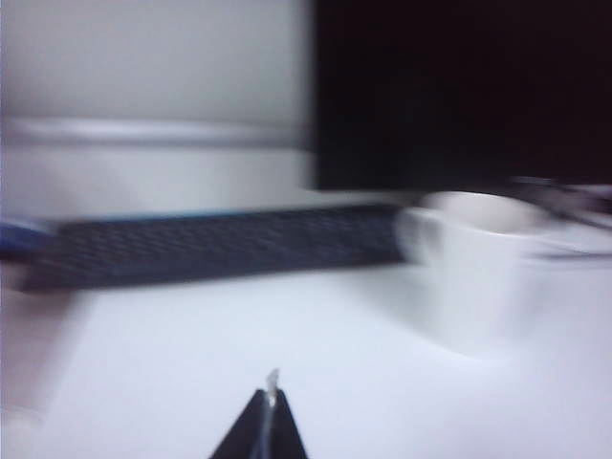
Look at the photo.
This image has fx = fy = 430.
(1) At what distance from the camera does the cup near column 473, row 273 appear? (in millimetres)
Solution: ~341 millimetres
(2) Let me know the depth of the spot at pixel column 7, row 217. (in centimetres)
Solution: ~63.1 centimetres
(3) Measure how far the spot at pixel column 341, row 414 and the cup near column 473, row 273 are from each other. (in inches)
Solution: ~5.8 inches
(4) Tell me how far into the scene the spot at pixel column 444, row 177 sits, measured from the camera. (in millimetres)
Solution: ~498 millimetres
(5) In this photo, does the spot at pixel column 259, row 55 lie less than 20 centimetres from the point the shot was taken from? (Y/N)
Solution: N
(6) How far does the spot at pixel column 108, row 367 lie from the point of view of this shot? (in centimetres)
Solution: ~35.1 centimetres
